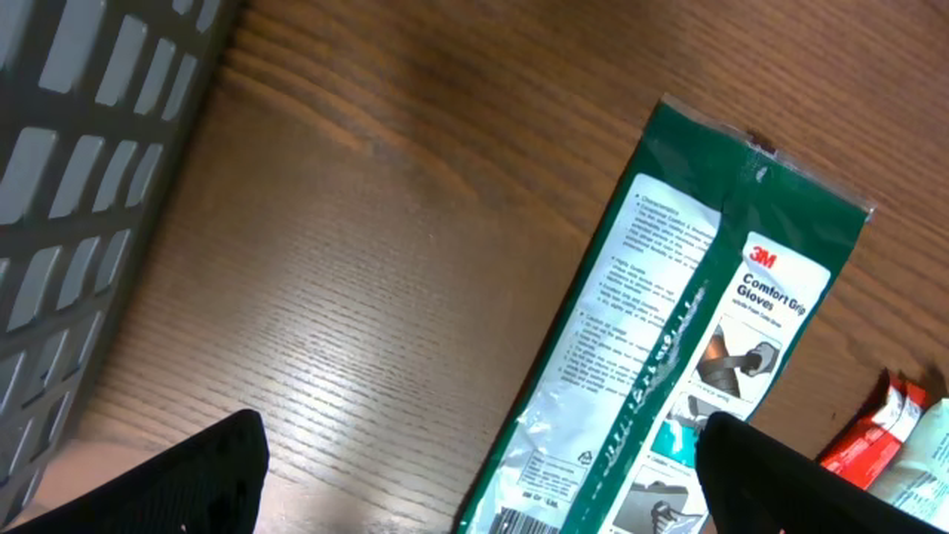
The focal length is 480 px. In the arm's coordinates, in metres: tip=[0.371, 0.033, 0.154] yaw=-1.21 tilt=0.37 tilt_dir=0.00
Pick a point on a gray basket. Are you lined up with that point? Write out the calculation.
Gray basket: at (107, 60)
Where the gripper would land: (433, 298)
Error right in the image: about -0.098 m
Error up in the image: about 0.087 m
Image right, in the arm's axes = (cos(yaw), sin(yaw)) = (cos(-1.21), sin(-1.21)) = (0.353, -0.936)
Image up, in the arm's axes = (-sin(yaw), cos(yaw)) = (0.936, 0.353)
Move = error right * image right + error up * image up = -0.098 * (0.353, -0.936) + 0.087 * (0.936, 0.353) = (0.047, 0.122) m
New position = tip + move = (0.371, 0.033) + (0.047, 0.122) = (0.418, 0.155) m
Length of the move = sqrt(0.047^2 + 0.122^2) = 0.131 m
Lined up (within 0.02 m)? 0.131 >= 0.02, so no
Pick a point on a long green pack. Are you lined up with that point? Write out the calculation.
Long green pack: at (722, 242)
Where the gripper would land: (433, 298)
Error right in the image: about 0.151 m
Error up in the image: about 0.031 m
Image right, in the arm's axes = (cos(yaw), sin(yaw)) = (cos(-1.21), sin(-1.21)) = (0.353, -0.936)
Image up, in the arm's axes = (-sin(yaw), cos(yaw)) = (0.936, 0.353)
Move = error right * image right + error up * image up = 0.151 * (0.353, -0.936) + 0.031 * (0.936, 0.353) = (0.082, -0.130) m
New position = tip + move = (0.371, 0.033) + (0.082, -0.130) = (0.453, -0.097) m
Length of the move = sqrt(0.082^2 + (-0.130)^2) = 0.154 m
Lined up (within 0.02 m)? 0.154 >= 0.02, so no
